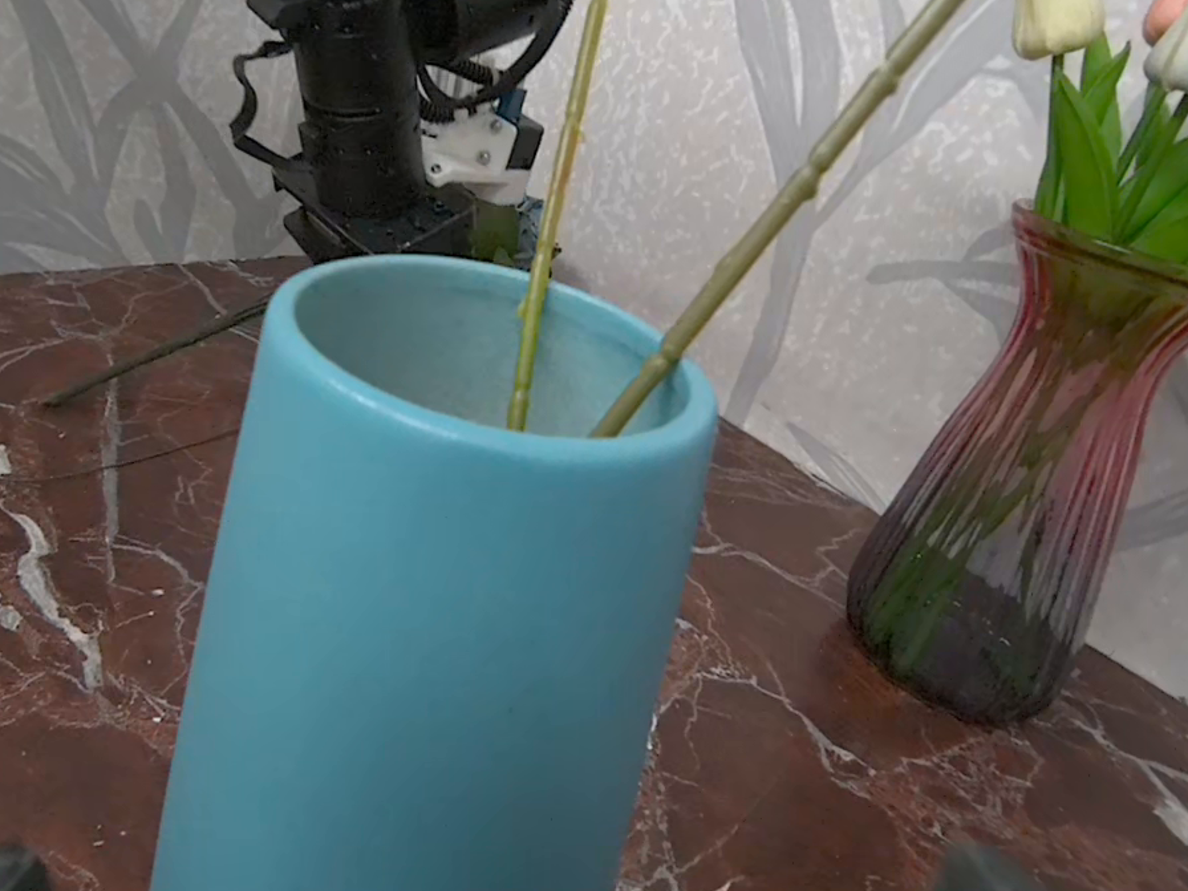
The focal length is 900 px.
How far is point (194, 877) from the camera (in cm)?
14.2
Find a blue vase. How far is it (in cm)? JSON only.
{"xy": [446, 563], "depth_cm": 11.3}
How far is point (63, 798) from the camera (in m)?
0.301
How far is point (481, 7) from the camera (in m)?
0.423
